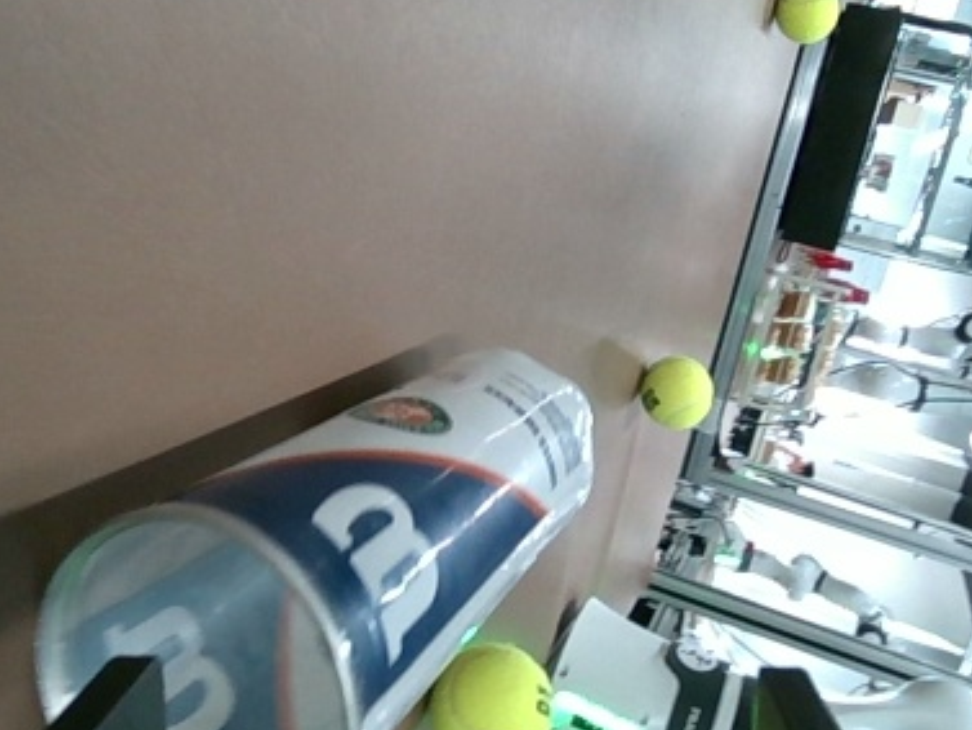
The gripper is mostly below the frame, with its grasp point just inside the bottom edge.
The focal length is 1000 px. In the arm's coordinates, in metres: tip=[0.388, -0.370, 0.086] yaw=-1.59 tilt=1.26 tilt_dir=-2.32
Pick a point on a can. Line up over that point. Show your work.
Can: pixel (313, 584)
Spot straight below the gripper: (3, 536)
Gap right in the picture ≈ 0.020 m
Gap up in the picture ≈ -0.015 m
Picture right, in the arm's axes = (cos(yaw), sin(yaw)) = (cos(-1.59), sin(-1.59)) = (-0.019, -1.000)
Picture up, in the arm's axes = (-sin(yaw), cos(yaw)) = (1.000, -0.019)
Move = gap right · picture right + gap up · picture up = 0.020 · (-0.019, -1.000) + (-0.015) · (1.000, -0.019) = (-0.015, -0.020) m
Goal = tip + move = (0.388, -0.370) + (-0.015, -0.020) = (0.373, -0.390) m
Length of the move = √((-0.015)² + (-0.020)²) = 0.025 m
Lined up already (within 0.02 m)? 0.025 ≥ 0.02, so no
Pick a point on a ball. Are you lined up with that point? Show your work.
Ball: pixel (491, 700)
Spot straight below the gripper: (3, 536)
Gap right in the picture ≈ 0.149 m
Gap up in the picture ≈ -0.334 m
Picture right, in the arm's axes = (cos(yaw), sin(yaw)) = (cos(-1.59), sin(-1.59)) = (-0.019, -1.000)
Picture up, in the arm's axes = (-sin(yaw), cos(yaw)) = (1.000, -0.019)
Move = gap right · picture right + gap up · picture up = 0.149 · (-0.019, -1.000) + (-0.334) · (1.000, -0.019) = (-0.337, -0.143) m
Goal = tip + move = (0.388, -0.370) + (-0.337, -0.143) = (0.051, -0.513) m
Length of the move = √((-0.337)² + (-0.143)²) = 0.366 m
Lined up (within 0.02 m)? 0.366 ≥ 0.02, so no
